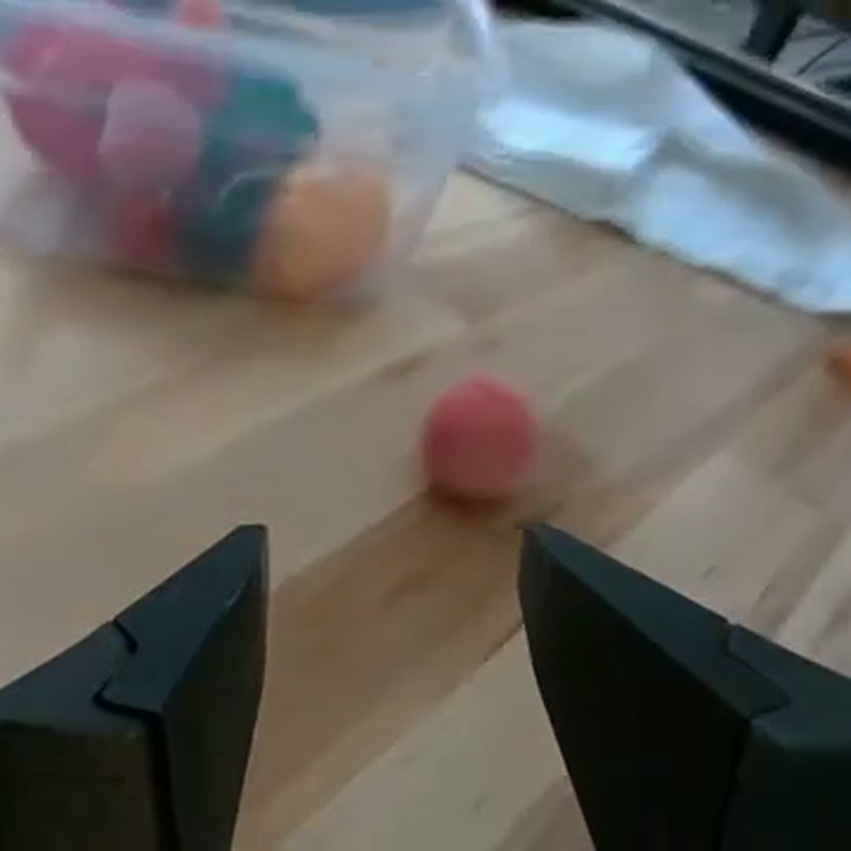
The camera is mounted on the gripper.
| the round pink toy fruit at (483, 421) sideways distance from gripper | right by 0.028 m |
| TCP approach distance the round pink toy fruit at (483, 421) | 0.095 m |
